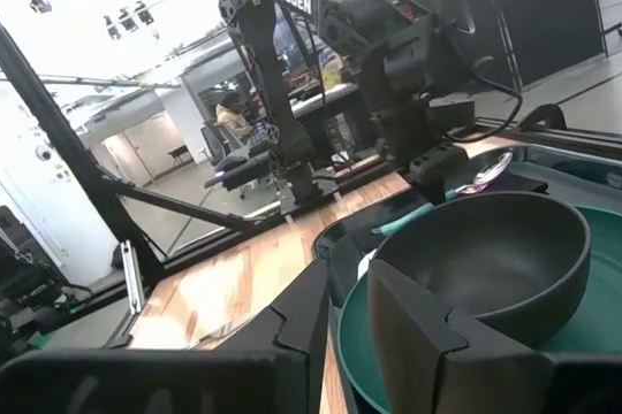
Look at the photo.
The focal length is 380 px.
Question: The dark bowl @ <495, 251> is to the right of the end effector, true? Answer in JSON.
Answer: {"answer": true}

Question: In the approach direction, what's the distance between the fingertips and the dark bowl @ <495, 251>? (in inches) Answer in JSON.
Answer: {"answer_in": 7.6}

